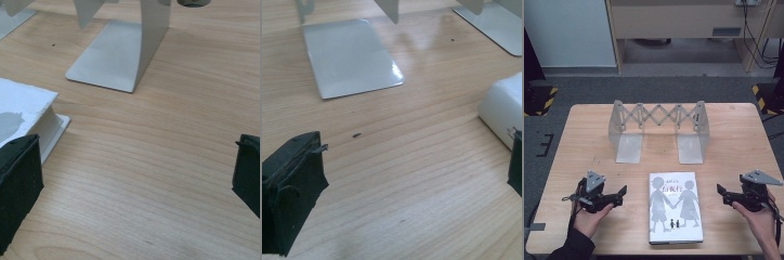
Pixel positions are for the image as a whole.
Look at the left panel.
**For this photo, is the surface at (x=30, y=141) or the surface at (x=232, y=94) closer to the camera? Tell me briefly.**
The surface at (x=30, y=141), I think.

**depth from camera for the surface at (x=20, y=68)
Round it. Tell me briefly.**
The camera is 28 centimeters from the surface at (x=20, y=68).

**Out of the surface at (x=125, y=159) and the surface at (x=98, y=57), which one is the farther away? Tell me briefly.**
Farther: the surface at (x=98, y=57)

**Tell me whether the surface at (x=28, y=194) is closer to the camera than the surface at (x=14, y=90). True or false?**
True

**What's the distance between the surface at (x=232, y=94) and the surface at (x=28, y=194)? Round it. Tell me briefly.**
~20 centimeters

